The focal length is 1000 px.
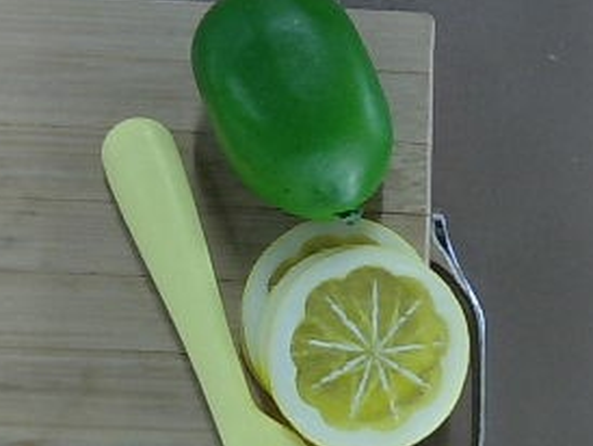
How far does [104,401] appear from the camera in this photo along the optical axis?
11.74 inches

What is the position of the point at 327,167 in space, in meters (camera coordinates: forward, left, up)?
(0.266, -0.008, 0.015)

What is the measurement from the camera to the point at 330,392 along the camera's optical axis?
280mm

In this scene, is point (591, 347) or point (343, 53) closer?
point (343, 53)

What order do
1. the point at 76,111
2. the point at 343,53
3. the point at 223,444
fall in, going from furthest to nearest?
1. the point at 76,111
2. the point at 223,444
3. the point at 343,53

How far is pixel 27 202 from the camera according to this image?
309 mm

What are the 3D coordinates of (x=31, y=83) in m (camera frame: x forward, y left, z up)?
(0.316, 0.080, 0.042)

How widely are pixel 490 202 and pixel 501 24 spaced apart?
0.060m

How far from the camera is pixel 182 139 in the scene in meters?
0.311

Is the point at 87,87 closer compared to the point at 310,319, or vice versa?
the point at 310,319

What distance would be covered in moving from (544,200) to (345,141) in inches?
3.44

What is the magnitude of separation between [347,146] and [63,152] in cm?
9.5

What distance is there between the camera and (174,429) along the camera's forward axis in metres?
0.296

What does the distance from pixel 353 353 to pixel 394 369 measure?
12 millimetres

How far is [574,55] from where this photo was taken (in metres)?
0.328

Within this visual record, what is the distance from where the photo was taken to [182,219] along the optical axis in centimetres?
29.7

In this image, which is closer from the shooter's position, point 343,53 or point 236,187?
point 343,53

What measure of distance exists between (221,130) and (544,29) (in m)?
0.123

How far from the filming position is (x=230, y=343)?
0.291 metres

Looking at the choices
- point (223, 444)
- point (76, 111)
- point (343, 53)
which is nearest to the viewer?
point (343, 53)

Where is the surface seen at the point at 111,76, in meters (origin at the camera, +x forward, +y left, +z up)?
(0.315, 0.056, 0.045)

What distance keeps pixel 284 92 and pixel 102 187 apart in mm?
75

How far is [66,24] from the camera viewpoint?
1.046 feet
